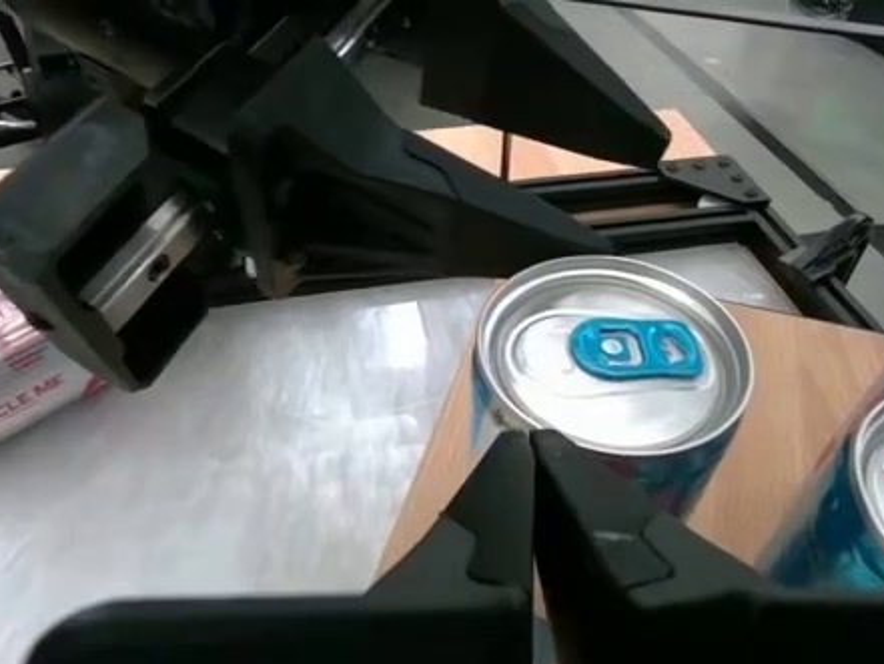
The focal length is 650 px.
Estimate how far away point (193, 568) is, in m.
0.272
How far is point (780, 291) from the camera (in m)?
0.392
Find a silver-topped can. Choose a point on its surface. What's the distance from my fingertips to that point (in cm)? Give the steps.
Where the fingertips would meet: at (526, 467), depth ≈ 10.9 cm
Silver-topped can: at (614, 364), depth ≈ 12.1 cm
Forward = object depth - fingertip depth = 12.1 - 10.9 = 1.2 cm
Right of the fingertips ≈ 1.8 cm
Down from the fingertips ≈ -1.7 cm
Straight-line distance = sqrt(forward^2 + right^2 + down^2) = sqrt(1.2^2 + 1.8^2 + (-1.7)^2) = 2.8 cm
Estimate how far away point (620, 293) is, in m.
0.134
